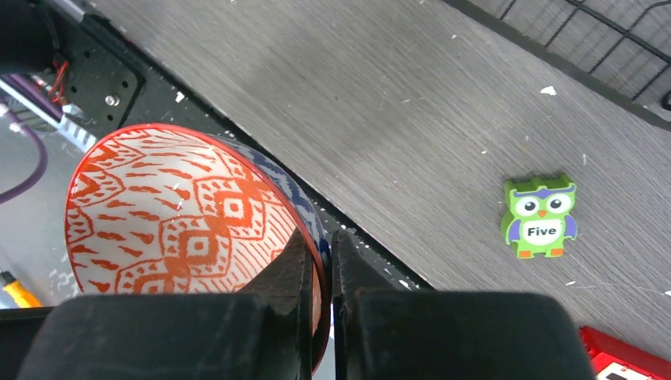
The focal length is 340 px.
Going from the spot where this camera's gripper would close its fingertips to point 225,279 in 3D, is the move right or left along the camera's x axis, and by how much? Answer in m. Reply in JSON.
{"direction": "left", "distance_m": 0.051}

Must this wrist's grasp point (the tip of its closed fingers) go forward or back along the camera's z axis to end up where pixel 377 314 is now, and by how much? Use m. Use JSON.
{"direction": "back", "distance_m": 0.110}

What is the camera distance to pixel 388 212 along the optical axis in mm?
324

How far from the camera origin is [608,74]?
0.244 meters

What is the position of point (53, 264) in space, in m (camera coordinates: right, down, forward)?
(-0.362, 0.092, 0.441)

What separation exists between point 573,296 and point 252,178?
13.26 inches

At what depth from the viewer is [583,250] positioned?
305 millimetres

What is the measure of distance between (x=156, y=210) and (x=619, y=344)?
1.380 ft

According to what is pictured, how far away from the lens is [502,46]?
0.249 metres

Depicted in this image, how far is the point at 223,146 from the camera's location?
0.366ft

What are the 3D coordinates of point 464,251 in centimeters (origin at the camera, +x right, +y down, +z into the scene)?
(12.8, 5.5, 32.7)

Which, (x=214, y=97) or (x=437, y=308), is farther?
(x=214, y=97)

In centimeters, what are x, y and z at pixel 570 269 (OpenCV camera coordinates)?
(22.3, 7.0, 31.5)

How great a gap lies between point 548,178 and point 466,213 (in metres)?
0.071

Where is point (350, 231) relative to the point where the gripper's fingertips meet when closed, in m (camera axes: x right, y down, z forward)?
(0.022, 0.019, 0.191)

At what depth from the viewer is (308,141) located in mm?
308

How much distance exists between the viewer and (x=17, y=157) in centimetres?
37.5

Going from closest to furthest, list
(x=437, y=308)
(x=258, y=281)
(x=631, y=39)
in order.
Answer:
(x=437, y=308) → (x=258, y=281) → (x=631, y=39)

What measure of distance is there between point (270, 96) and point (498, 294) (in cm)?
28.8

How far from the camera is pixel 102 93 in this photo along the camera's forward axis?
1.036ft

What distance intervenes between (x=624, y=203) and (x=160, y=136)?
0.345 metres

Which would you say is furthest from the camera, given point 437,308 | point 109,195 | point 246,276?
point 246,276

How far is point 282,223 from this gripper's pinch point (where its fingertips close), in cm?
2.2

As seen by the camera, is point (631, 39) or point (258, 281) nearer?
point (258, 281)

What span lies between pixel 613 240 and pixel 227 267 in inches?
12.71

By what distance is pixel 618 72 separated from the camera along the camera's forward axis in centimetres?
24.2
